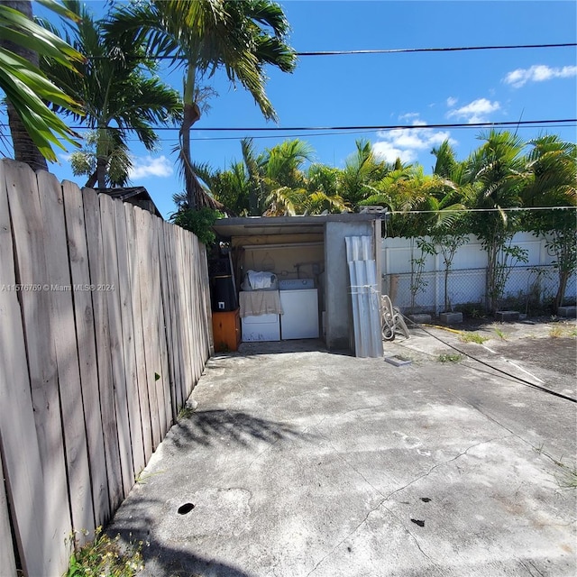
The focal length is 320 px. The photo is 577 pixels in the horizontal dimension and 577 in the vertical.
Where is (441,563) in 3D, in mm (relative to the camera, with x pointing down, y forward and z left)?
(1403, 1612, -779)

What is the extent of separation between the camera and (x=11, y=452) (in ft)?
3.75

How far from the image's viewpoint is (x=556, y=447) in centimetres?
262

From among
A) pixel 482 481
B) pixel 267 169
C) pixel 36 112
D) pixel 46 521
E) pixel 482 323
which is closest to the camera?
pixel 36 112

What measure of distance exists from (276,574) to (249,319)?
5463 mm

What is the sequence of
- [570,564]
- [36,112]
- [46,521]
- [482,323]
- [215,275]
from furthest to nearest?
1. [482,323]
2. [215,275]
3. [570,564]
4. [46,521]
5. [36,112]

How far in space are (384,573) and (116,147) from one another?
7.89 m

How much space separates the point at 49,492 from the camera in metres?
1.34

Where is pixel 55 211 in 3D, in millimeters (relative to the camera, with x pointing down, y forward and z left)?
(-359, 1472, 1084)

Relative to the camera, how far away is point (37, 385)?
130 centimetres

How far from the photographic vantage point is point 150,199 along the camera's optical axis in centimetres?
588

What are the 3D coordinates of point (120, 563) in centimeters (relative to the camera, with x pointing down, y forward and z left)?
(138, 159, 84)

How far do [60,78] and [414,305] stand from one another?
29.2 feet

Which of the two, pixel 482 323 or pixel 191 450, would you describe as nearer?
pixel 191 450

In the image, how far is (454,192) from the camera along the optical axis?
26.9ft

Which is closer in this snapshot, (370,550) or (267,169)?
(370,550)

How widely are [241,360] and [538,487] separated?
4236 mm

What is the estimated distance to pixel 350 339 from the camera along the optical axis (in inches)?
228

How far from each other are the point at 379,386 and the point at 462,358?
200 cm

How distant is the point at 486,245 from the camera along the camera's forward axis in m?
8.40

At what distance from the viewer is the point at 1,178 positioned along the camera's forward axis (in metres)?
1.15

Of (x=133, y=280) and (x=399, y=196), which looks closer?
(x=133, y=280)

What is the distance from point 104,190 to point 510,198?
8781mm
